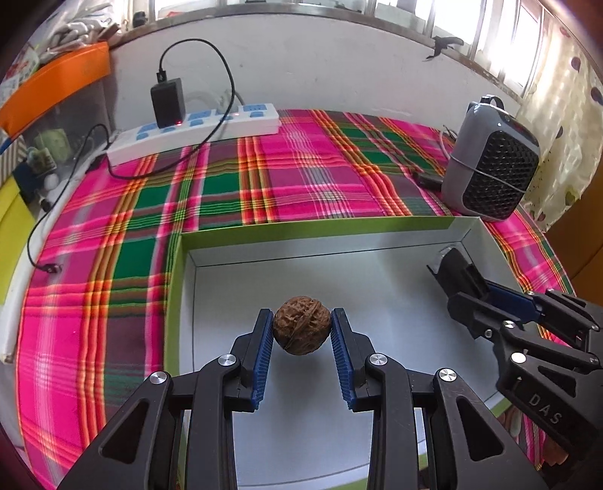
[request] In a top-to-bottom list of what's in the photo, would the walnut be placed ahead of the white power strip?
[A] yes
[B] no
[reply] [B]
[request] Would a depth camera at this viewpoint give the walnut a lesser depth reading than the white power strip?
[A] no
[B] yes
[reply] [B]
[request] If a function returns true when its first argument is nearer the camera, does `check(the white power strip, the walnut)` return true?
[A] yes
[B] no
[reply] [B]
